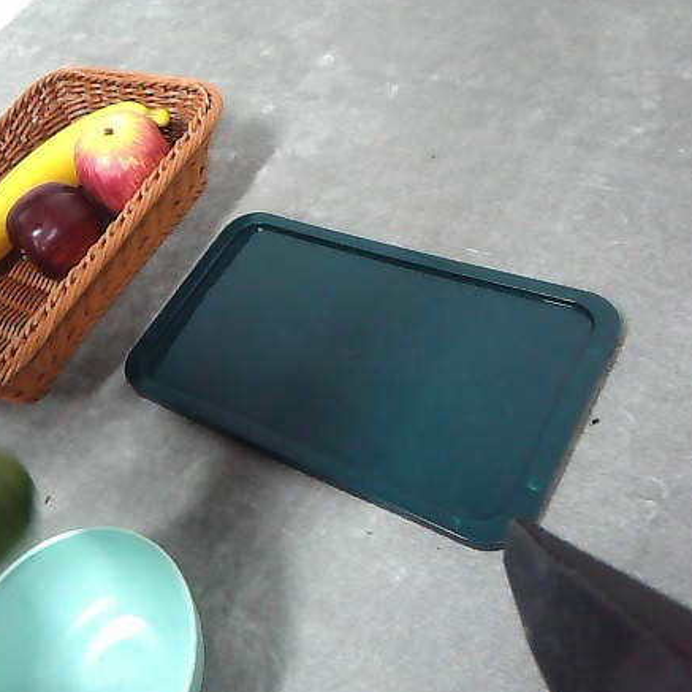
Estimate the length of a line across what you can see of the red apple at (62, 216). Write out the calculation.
Physical size ≈ 5.8 cm
Opposite edges: (25, 254), (83, 195)
Size in pixels = √((83 − 25)² + (254 − 195)²) = 83 px
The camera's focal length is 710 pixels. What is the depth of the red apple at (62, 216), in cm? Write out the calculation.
Distance from the camera = focal length × physical size / size in pixels = 710 × 5.8 / 83 = 49.6 cm
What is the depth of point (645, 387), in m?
0.37
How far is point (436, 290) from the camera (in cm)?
43.8
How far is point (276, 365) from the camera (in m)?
0.44
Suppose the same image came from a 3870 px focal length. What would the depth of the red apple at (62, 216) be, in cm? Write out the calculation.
Distance from the camera = focal length × physical size / size in pixels = 3870 × 5.8 / 83 = 270.4 cm
